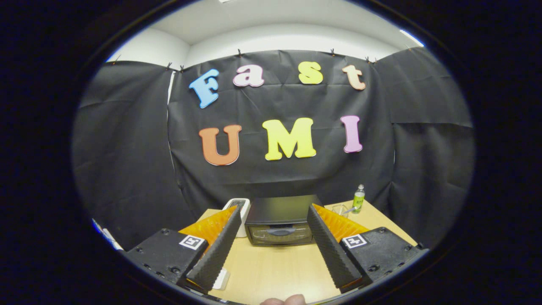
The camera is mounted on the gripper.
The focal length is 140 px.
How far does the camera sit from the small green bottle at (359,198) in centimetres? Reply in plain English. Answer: 60.9 centimetres.
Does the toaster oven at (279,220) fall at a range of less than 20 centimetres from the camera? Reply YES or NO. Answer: NO
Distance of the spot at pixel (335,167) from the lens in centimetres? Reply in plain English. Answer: I'd say 90.6 centimetres.
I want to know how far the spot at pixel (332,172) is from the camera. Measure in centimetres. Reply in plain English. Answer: I'd estimate 91.1 centimetres.
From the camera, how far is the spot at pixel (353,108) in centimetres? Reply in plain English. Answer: It's roughly 87.7 centimetres from the lens.
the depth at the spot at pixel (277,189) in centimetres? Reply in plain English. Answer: Around 92.0 centimetres.
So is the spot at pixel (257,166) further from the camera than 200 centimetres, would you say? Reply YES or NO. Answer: NO
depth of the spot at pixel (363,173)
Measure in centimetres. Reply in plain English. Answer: 91.2 centimetres.
